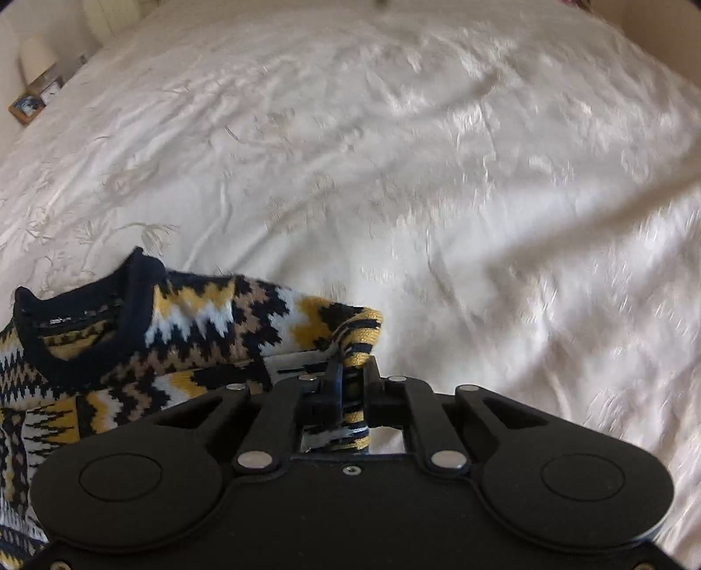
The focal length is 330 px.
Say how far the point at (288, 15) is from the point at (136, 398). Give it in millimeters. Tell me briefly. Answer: approx 726mm
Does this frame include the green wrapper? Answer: no
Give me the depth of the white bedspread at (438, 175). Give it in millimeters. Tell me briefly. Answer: Maybe 215mm.
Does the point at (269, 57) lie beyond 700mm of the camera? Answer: no
